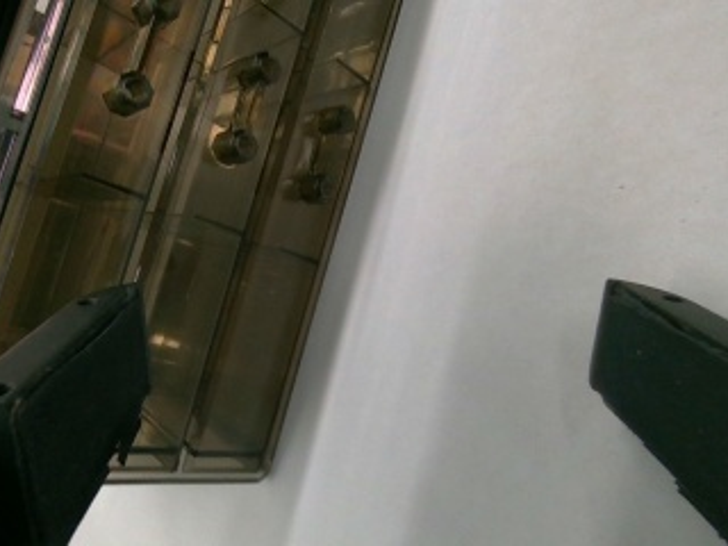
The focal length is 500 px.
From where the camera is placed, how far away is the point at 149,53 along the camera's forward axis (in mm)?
130

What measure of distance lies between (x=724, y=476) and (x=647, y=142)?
83mm

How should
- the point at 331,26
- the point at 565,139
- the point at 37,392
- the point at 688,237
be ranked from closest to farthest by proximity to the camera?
the point at 37,392 < the point at 688,237 < the point at 565,139 < the point at 331,26

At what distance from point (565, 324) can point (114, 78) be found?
13.1 cm

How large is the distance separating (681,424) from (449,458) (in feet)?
0.243

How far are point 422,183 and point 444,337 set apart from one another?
52 millimetres

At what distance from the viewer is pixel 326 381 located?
0.171 meters

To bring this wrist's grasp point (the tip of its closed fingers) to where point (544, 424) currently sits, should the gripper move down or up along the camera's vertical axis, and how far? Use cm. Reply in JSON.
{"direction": "down", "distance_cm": 2.8}

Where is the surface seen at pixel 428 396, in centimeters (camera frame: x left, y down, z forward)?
(-1.8, 3.6, 14.4)

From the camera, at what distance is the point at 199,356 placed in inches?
6.01

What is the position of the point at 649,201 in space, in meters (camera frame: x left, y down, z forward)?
(-0.065, -0.016, 0.119)

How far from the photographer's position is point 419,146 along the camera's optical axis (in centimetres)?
16.9

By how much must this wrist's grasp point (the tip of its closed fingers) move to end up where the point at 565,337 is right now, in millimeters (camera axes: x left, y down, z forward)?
(-49, 8, 9)

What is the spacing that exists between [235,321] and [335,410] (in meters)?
0.045

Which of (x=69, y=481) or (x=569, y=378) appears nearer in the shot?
(x=69, y=481)

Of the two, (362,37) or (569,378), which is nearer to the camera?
(569,378)

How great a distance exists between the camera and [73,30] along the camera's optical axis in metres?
0.116

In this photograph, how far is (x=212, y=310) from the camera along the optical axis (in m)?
0.154

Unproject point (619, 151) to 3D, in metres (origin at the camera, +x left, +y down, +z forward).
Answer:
(-0.062, -0.030, 0.126)

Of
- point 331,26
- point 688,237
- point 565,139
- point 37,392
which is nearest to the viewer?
point 37,392

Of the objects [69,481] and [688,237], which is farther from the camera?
[688,237]

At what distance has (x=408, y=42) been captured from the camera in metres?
0.186

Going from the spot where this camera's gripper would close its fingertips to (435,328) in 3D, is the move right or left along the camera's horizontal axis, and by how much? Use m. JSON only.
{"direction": "right", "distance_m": 0.022}

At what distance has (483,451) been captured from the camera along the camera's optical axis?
129 millimetres

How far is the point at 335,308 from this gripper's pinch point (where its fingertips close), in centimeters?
6.4

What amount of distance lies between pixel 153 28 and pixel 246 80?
0.032 metres

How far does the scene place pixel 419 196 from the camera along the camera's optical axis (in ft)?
0.538
